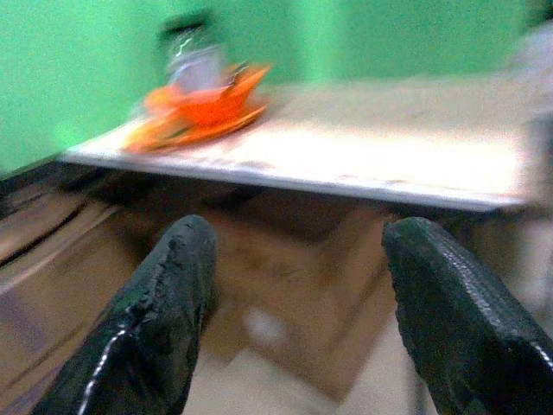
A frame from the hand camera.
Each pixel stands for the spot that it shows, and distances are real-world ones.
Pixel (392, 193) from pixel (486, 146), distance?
around 11.4 centimetres
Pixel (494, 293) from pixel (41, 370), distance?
around 81.4 centimetres
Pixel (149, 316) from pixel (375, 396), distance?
around 90.3 centimetres
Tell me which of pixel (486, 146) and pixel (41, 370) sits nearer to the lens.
pixel (486, 146)
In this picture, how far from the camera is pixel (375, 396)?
around 81.4 centimetres
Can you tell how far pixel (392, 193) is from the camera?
around 30.2 centimetres
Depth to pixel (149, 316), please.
around 6.1 centimetres
